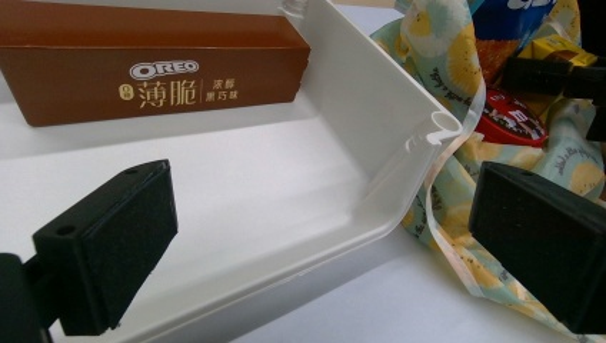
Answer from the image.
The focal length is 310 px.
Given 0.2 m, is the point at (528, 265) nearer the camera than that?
yep
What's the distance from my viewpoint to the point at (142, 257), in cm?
7.6 cm
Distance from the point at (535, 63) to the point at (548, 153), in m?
0.072 m
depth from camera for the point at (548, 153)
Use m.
0.196 m
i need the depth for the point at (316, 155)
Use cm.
24.2 cm
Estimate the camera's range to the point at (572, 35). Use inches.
11.4 in
